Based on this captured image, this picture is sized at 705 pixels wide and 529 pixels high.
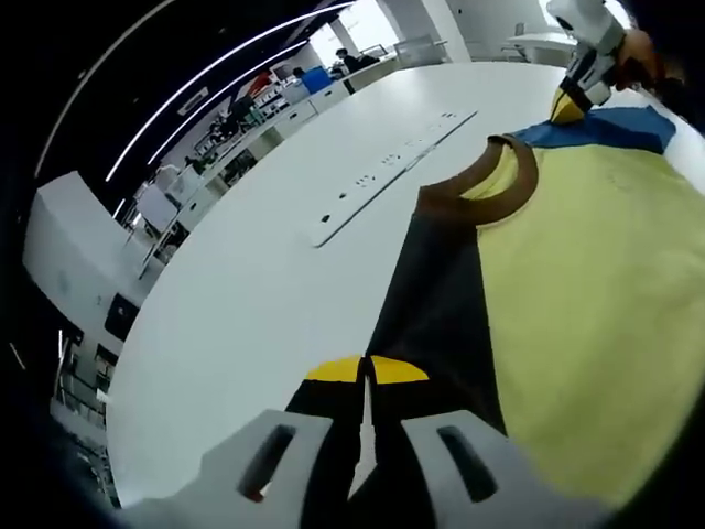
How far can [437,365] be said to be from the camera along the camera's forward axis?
10.5 cm

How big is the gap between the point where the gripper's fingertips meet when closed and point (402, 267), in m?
0.060

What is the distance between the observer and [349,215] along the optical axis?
224 mm

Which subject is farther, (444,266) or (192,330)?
(192,330)

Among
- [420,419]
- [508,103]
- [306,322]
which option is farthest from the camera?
[508,103]

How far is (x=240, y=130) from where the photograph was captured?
13.134 ft

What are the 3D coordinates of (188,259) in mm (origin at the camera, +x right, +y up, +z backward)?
(-428, 1, -453)

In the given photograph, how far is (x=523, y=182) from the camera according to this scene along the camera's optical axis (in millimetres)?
143

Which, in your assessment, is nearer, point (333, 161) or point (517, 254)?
point (517, 254)

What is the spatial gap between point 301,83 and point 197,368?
255.4cm

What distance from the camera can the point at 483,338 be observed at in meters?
0.102

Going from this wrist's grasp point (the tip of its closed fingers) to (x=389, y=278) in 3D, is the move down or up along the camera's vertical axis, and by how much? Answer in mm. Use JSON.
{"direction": "up", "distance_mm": 38}

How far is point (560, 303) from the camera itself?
90 millimetres

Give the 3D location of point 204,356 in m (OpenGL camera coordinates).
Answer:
(-0.185, -0.112, -0.206)

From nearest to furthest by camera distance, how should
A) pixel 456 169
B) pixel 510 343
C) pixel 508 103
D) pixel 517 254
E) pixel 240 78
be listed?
pixel 510 343 < pixel 517 254 < pixel 456 169 < pixel 508 103 < pixel 240 78

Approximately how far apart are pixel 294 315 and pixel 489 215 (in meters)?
0.167

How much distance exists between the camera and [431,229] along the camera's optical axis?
155 mm

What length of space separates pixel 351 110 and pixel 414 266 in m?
0.549

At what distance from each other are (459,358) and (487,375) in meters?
0.017

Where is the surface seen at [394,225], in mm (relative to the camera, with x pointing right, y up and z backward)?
(26, 28, -188)

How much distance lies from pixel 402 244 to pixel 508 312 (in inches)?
3.61

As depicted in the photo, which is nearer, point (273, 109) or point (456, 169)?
point (456, 169)

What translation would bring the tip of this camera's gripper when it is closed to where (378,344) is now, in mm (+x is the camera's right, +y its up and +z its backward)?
(11, 1, -5)

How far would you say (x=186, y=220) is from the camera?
1.434 m

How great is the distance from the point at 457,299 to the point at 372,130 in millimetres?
335

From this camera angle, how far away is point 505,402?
7.9 cm

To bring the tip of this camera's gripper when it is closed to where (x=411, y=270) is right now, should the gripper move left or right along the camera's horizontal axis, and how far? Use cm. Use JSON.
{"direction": "right", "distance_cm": 3.3}
